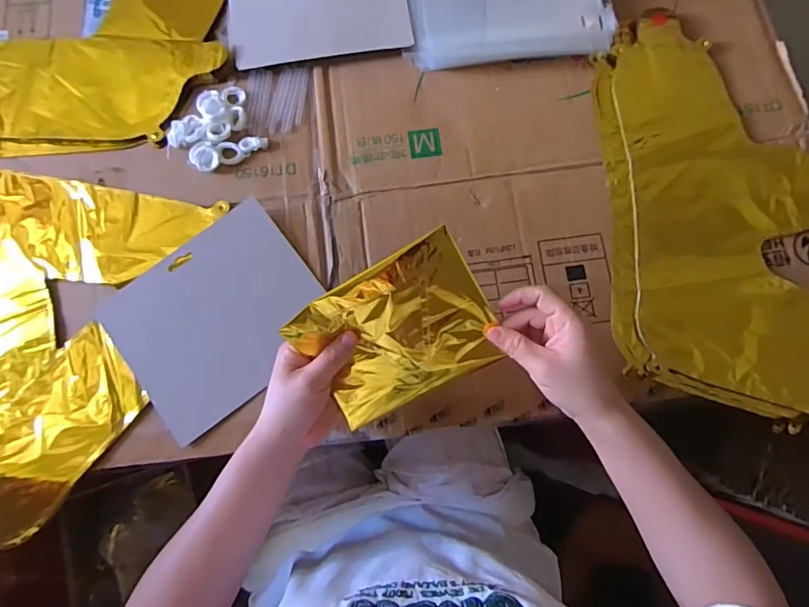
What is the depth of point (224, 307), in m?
0.47
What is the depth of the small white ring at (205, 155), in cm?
50.4
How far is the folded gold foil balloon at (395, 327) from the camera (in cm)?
39.5
